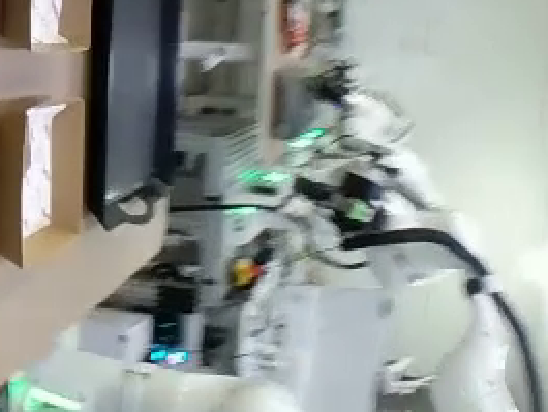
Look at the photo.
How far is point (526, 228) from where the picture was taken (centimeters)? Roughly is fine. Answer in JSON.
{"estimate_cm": 494}
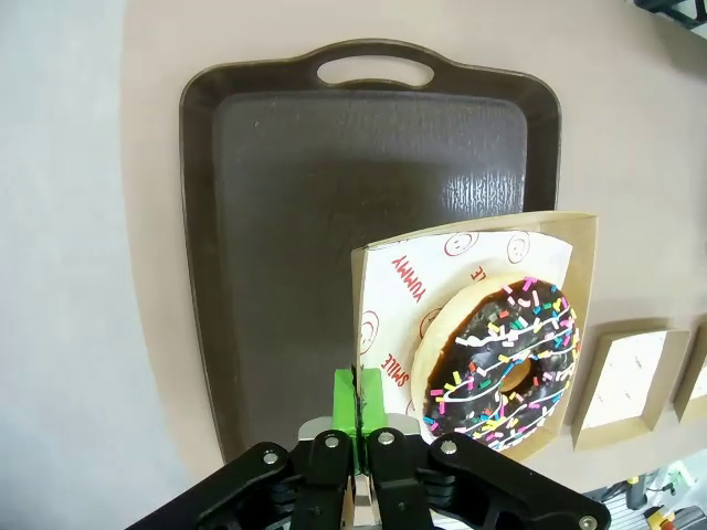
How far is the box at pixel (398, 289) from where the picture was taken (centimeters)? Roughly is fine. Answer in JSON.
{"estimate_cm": 14}
